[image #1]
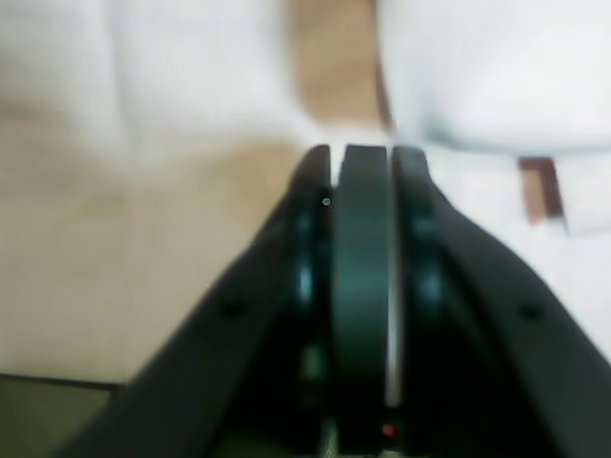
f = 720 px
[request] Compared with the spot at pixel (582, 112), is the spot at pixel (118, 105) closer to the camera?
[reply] No
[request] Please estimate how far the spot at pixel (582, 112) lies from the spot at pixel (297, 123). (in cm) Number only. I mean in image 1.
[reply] 6.1
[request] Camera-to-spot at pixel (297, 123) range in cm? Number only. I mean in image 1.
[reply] 15.9
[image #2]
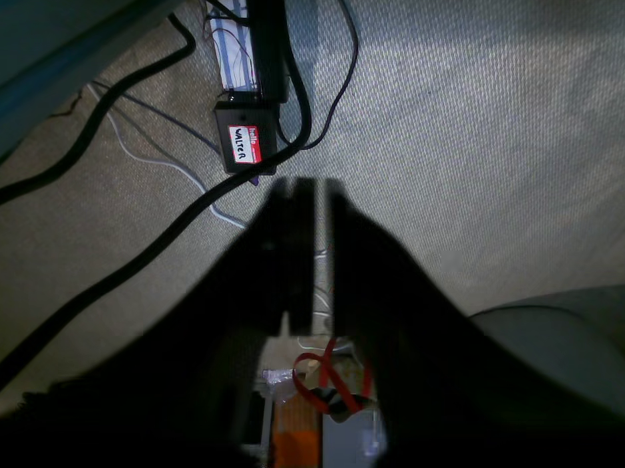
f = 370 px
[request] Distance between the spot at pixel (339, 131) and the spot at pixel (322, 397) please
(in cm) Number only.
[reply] 96.5
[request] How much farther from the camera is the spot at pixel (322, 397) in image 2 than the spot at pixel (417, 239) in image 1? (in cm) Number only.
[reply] 119.6
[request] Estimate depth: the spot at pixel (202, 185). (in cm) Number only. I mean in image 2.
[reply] 81.6
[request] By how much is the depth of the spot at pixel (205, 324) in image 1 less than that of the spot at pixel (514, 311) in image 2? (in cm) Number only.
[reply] 105.5
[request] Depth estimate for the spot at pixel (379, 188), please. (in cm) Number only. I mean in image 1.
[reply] 10.0
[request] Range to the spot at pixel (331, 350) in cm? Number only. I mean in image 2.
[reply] 132.2
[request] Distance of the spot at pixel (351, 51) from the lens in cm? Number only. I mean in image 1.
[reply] 15.2
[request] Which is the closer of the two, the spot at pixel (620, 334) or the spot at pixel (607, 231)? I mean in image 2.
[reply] spot at pixel (607, 231)
